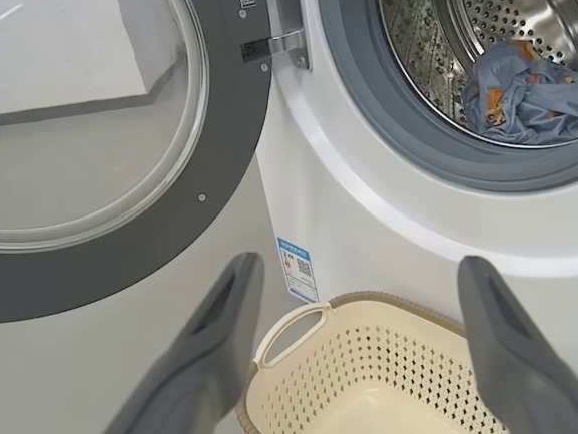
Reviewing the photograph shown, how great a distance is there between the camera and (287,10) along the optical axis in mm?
474

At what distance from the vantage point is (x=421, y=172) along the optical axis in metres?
0.474

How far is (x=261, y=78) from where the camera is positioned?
0.488 m

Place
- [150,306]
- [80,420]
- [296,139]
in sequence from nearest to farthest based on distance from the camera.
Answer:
[296,139] < [80,420] < [150,306]

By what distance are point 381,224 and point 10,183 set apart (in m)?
0.341

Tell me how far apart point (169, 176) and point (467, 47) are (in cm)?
47.0

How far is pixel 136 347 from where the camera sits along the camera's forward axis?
751 millimetres

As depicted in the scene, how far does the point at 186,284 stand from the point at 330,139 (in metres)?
0.428

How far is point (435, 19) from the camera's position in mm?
656

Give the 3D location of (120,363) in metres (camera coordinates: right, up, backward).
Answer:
(-0.234, -0.204, -0.727)

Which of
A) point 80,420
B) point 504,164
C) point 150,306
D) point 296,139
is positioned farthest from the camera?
point 150,306

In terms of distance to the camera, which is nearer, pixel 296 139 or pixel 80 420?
pixel 296 139

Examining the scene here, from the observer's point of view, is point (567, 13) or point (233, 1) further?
point (567, 13)

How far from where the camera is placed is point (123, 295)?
847 mm

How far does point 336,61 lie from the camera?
477mm

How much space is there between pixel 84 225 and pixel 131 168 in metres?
0.063

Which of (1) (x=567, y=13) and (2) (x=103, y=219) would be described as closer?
(2) (x=103, y=219)

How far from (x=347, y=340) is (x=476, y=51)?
44.3cm

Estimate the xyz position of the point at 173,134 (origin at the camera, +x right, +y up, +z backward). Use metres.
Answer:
(-0.104, 0.075, -0.458)

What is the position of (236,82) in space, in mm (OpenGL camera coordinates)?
(-50, 129, -472)

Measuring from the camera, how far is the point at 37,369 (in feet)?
2.430

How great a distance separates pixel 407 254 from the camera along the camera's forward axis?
52.0cm

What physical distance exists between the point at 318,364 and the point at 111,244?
262 millimetres
